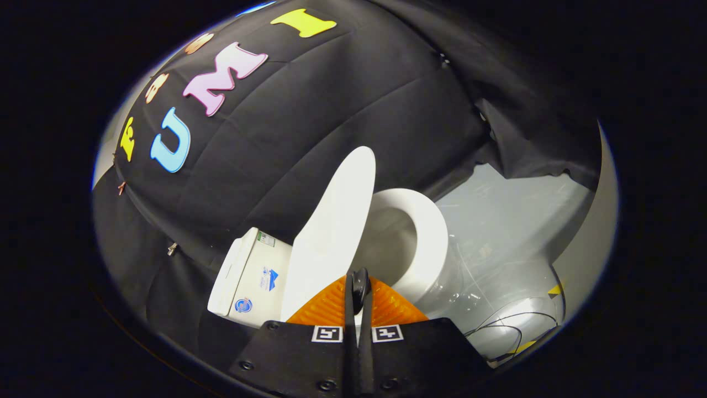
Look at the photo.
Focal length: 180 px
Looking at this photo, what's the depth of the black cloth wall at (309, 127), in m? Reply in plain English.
The camera is 0.606 metres from the black cloth wall at (309, 127).
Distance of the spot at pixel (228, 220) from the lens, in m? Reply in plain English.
0.786 metres from the camera.
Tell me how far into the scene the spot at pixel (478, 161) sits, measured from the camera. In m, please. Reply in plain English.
The spot at pixel (478, 161) sits about 0.764 metres away.
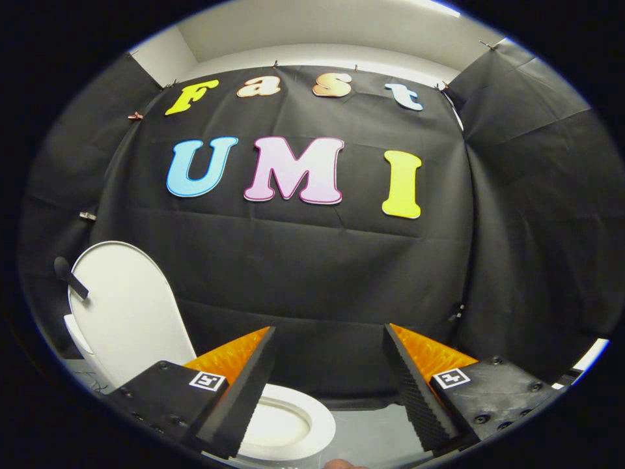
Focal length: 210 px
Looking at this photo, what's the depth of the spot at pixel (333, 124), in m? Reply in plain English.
The camera is 0.874 metres from the spot at pixel (333, 124).
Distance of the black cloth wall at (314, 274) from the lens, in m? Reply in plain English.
0.745 metres from the camera.
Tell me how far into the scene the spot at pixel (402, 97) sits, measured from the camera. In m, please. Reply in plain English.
The spot at pixel (402, 97) sits about 0.948 metres away.
